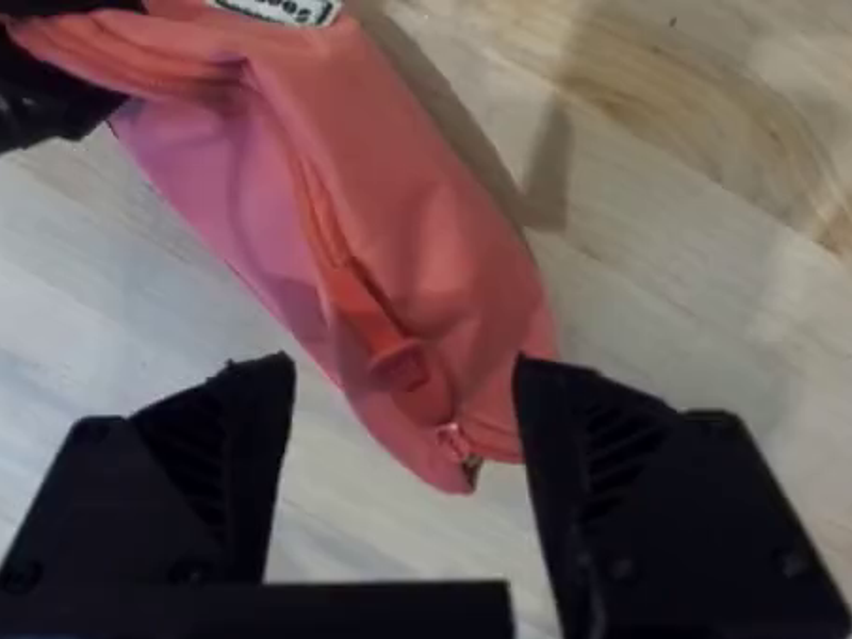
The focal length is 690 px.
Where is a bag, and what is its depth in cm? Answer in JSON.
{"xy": [279, 134], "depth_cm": 18.8}
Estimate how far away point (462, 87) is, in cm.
24.8
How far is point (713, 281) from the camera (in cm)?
26.3
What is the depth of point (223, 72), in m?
0.175
